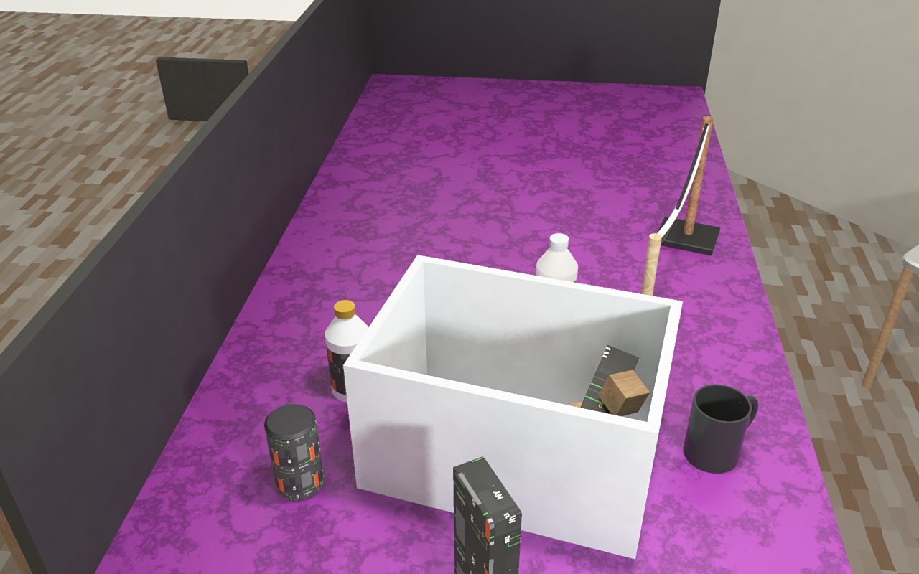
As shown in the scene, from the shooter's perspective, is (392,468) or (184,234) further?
(184,234)

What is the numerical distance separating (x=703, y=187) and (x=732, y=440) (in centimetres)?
85.2

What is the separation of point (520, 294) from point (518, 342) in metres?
0.087

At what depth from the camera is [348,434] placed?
1.235m

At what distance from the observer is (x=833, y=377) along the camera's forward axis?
2.578 m

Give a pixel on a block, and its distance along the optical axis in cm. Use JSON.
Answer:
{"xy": [623, 393], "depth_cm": 104.8}

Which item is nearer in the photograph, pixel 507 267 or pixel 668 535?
pixel 668 535

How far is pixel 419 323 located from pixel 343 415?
0.599ft

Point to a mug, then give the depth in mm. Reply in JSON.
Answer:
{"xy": [715, 436], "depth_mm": 1130}

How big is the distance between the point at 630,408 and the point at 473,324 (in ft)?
0.933

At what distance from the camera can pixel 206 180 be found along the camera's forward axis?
1301 millimetres

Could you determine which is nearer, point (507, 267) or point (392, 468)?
point (392, 468)

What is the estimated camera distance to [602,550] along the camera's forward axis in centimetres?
106.4

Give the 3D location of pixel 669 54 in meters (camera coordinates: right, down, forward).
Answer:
(0.573, -0.636, 2.290)

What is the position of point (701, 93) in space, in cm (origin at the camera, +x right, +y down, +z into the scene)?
(65.9, -52.8, 229.0)

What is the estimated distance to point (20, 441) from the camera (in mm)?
873

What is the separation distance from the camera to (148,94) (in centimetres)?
446.5

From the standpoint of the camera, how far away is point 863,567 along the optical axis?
2.017 meters

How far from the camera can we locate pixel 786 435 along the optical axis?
1.229m
